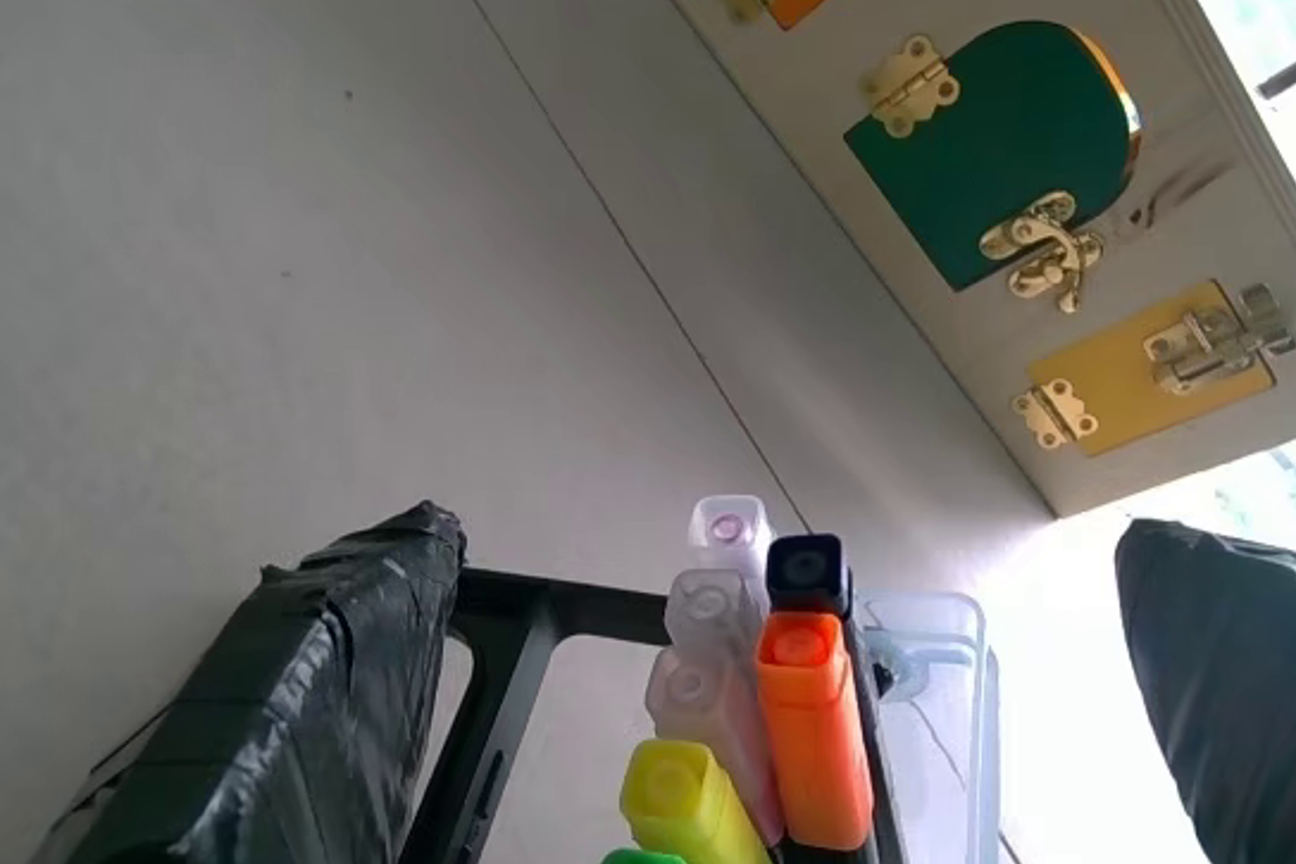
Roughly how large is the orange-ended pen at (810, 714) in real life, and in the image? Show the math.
Real span ≈ 2.8 cm
Opposite edges: (793, 612), (833, 847)
Span in pixels = sqrt((833 - 793)^2 + (847 - 612)^2) = 238 px
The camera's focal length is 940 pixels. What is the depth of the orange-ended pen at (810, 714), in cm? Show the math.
Distance from the camera = focal length * real span / span in pixels = 940 * 2.8 / 238 = 11.1 cm
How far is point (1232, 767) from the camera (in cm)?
7.8
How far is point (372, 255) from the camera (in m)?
0.180
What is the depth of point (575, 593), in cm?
13.7
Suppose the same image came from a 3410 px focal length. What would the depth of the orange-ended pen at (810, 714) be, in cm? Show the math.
Distance from the camera = focal length * real span / span in pixels = 3410 * 2.8 / 238 = 40.1 cm
